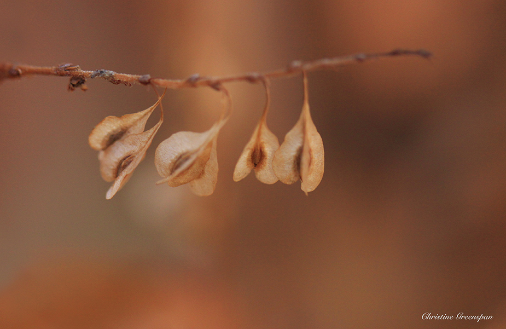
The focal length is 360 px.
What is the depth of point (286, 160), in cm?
7.0
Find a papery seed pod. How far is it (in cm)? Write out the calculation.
Pixel: (301, 152)
Edge pixels: (301, 188), (304, 72)
Apparent size = √((304 - 301)² + (188 - 72)²) = 116 px
Physical size ≈ 2.3 cm
Depth = focal length × physical size / apparent size = 360 × 2.3 / 116 = 7.1 cm
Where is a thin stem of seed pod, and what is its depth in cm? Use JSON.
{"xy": [267, 97], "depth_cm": 6.3}
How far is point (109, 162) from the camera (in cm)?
7.7
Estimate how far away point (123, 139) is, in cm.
7.7
